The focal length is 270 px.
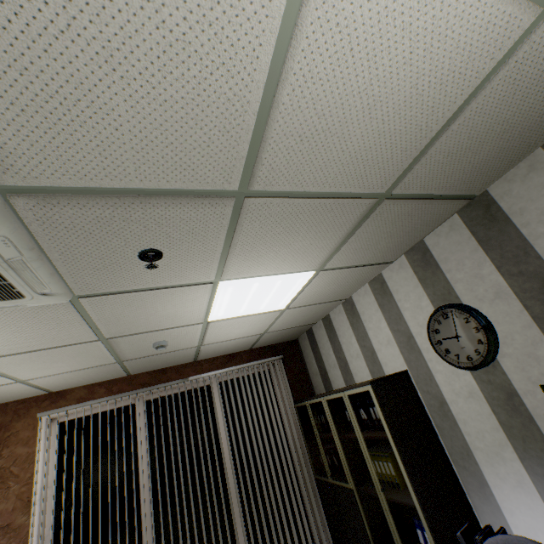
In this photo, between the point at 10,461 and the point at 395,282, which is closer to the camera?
the point at 395,282

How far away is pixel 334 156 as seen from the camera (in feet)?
4.55

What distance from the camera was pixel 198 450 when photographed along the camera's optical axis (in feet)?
14.0

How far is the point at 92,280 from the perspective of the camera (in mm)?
1764

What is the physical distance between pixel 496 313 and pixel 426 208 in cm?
101

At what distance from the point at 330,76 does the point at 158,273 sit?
153 cm

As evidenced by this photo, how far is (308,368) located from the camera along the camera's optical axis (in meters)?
5.16

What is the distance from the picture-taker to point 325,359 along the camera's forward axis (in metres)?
4.58

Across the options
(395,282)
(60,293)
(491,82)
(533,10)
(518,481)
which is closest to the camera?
(533,10)

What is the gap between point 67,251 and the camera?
1.46 meters

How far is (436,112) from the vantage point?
1315 millimetres

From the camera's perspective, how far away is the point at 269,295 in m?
2.87

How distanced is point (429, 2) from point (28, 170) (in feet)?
5.01

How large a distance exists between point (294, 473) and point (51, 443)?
364cm

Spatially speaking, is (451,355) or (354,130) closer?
(354,130)

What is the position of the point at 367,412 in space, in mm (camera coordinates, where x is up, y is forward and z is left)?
(-1654, 3197, -1124)

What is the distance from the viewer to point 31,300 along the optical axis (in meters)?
1.67

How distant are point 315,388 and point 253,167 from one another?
4.59 metres

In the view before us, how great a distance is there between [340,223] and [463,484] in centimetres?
274

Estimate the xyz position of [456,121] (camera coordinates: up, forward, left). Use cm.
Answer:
(78, 141, -96)

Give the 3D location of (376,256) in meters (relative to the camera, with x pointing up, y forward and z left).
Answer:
(0.16, 2.73, -1.04)

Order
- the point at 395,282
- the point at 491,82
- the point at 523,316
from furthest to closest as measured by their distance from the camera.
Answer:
the point at 395,282
the point at 523,316
the point at 491,82

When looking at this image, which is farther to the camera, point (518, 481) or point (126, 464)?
point (126, 464)
